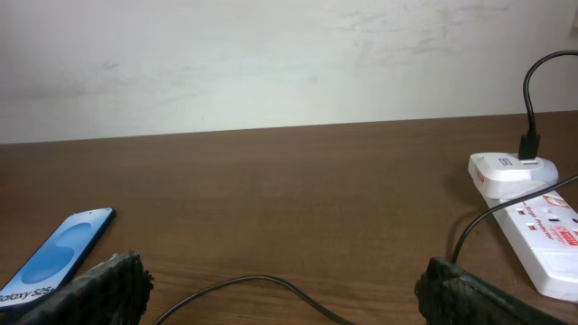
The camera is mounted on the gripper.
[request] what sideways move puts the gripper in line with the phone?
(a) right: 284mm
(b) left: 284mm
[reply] (b)
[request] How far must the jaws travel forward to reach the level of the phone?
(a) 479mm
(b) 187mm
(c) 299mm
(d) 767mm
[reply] (b)
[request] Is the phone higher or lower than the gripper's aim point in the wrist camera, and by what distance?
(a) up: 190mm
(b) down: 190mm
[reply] (b)
